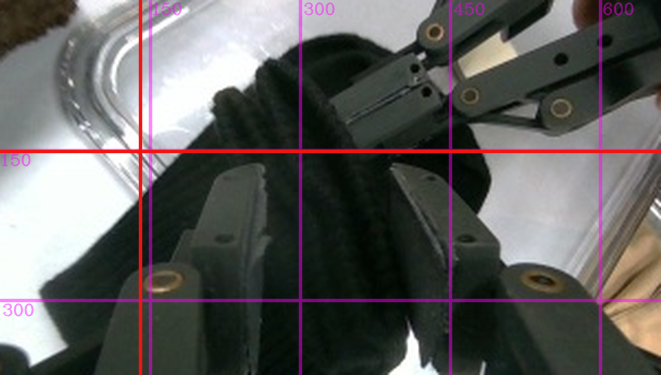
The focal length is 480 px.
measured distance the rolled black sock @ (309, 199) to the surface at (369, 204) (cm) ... 1.3
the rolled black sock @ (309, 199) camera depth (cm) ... 10.4
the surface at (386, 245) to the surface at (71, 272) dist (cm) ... 8.5
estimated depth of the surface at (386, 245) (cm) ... 9.8
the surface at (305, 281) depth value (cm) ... 10.2
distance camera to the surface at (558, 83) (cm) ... 12.9
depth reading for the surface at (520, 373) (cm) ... 6.6
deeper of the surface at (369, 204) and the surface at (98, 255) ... surface at (98, 255)
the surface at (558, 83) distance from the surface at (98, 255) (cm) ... 12.9
